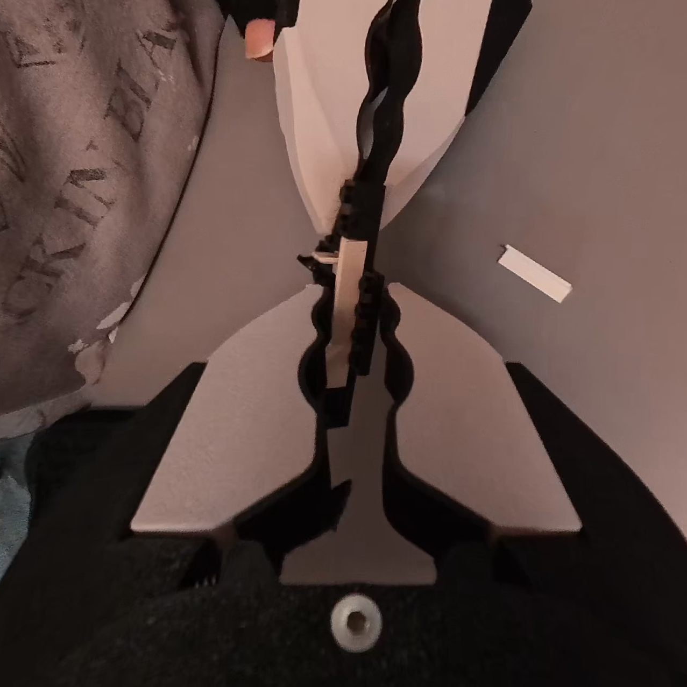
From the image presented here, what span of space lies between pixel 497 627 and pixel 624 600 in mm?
19

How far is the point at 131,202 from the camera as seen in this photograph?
0.28 m

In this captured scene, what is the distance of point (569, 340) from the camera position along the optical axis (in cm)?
18.0

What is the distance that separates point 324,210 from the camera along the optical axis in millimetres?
129

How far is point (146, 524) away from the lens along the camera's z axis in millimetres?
66

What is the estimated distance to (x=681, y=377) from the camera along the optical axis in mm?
160

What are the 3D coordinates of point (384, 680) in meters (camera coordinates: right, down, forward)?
(0.004, 0.035, 0.047)

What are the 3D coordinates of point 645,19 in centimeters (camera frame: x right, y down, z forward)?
(12.8, -13.8, 17.1)

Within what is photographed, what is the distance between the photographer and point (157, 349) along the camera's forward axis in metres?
0.31

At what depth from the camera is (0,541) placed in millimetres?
1821

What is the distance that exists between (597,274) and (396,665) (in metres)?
0.17

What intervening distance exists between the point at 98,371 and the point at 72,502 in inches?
12.06

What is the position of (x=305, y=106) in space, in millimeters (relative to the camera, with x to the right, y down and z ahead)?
(-10, -67, 118)

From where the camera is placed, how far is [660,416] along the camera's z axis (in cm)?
16.4

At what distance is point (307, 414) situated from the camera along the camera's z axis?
0.272 ft
